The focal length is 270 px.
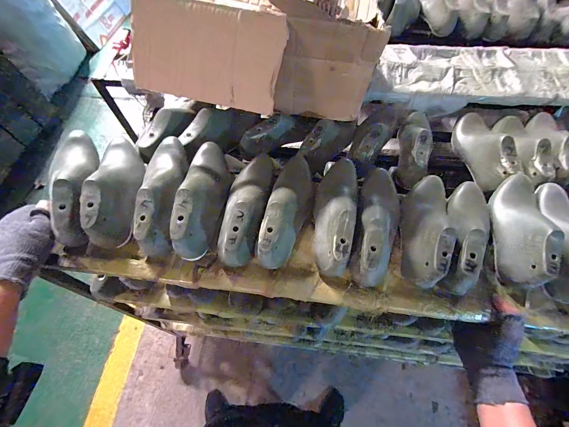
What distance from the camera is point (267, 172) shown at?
51.9 cm

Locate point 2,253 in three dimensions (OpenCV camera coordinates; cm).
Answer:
(-40.6, 5.7, 38.4)

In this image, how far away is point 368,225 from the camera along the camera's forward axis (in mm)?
408

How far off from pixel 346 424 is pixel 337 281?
3.768ft

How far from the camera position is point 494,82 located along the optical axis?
0.726 m

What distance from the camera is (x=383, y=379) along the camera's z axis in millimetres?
1258

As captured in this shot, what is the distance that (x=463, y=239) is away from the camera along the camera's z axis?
40.5cm

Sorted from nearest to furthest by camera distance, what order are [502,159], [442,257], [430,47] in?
[442,257], [502,159], [430,47]

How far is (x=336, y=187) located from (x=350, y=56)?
0.821 ft

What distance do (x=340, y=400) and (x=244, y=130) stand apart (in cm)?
127.2

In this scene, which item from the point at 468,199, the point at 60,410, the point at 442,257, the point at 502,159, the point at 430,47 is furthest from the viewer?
the point at 60,410

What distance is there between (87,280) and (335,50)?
0.670 m

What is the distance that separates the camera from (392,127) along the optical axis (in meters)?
0.700

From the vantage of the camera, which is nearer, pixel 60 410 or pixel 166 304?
pixel 166 304

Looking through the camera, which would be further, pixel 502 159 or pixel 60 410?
pixel 60 410

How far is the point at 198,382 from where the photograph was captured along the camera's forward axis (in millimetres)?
1226

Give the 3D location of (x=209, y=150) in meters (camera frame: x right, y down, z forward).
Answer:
(-0.149, -0.126, 0.530)

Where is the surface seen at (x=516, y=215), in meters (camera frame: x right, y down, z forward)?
(0.405, 0.003, 0.466)

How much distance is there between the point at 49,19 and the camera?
73.69 inches

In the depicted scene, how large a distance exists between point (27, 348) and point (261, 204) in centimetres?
148.5

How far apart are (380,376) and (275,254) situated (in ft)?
3.938

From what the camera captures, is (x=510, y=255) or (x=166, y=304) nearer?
(x=510, y=255)

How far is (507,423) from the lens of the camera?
14.14 inches
